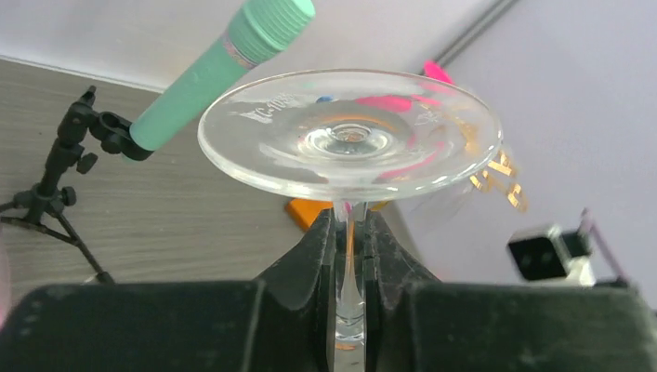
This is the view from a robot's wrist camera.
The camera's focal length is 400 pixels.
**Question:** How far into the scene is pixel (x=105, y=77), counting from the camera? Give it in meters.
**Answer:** 0.663m

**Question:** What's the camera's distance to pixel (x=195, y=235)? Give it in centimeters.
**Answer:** 60.2cm

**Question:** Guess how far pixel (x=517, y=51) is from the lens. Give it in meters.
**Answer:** 0.828m

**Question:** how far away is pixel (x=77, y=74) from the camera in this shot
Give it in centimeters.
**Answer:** 63.4cm

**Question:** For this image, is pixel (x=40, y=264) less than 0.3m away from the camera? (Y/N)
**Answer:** N

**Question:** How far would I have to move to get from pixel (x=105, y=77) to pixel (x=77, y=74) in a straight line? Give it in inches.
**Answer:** 1.6in

